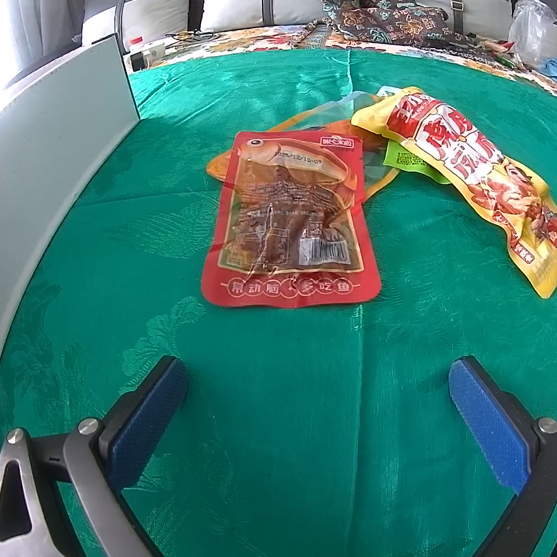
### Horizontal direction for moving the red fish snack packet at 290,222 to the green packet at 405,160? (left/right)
Right

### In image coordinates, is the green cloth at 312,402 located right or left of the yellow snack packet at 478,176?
Left

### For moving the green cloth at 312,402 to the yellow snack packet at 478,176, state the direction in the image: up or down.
Up

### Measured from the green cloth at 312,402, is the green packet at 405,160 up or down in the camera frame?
Up

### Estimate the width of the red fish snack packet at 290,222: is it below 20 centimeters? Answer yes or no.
Yes

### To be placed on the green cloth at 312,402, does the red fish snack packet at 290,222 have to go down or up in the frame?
Down

